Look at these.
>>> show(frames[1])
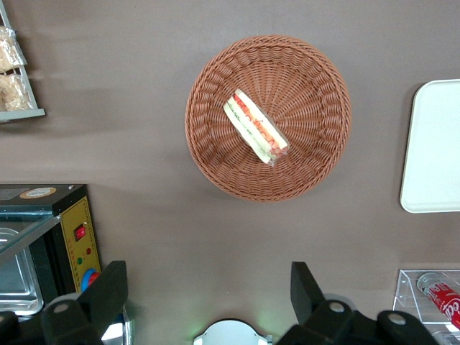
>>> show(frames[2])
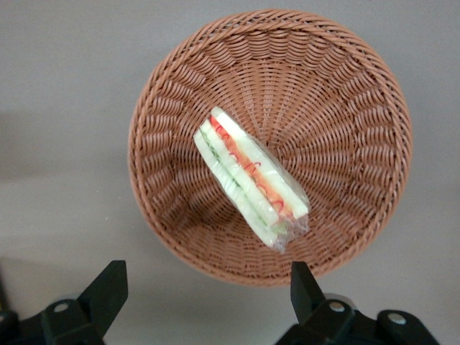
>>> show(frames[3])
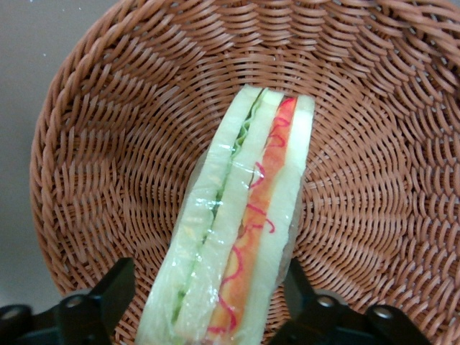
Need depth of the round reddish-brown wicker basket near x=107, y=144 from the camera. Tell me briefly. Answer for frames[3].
Approximately 19.8 cm.
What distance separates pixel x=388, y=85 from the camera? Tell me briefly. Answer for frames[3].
Estimated at 17.3 cm.
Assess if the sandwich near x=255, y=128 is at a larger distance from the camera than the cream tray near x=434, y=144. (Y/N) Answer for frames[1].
N.
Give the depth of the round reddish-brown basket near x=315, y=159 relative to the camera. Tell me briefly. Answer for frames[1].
53.7 cm, roughly.
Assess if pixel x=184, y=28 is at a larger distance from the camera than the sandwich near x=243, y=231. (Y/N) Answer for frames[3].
Y.
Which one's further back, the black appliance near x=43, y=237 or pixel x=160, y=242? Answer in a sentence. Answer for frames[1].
Pixel x=160, y=242 is further away.
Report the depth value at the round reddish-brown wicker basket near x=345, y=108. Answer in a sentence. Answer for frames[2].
The camera is 31.2 cm from the round reddish-brown wicker basket near x=345, y=108.
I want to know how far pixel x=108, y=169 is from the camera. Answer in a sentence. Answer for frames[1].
I'd estimate 58.8 cm.
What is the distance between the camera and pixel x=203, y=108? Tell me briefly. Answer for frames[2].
Approximately 31.5 cm.
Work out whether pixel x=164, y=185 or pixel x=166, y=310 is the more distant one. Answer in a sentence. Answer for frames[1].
Pixel x=166, y=310 is further.
